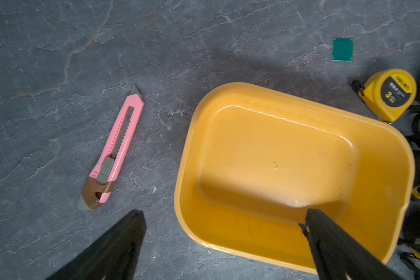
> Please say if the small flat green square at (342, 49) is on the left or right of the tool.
right
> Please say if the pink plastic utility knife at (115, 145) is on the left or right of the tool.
left
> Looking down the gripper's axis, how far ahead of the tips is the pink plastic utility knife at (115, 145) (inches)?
4.9
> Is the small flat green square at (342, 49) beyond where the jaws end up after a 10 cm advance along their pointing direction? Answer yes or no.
Yes.
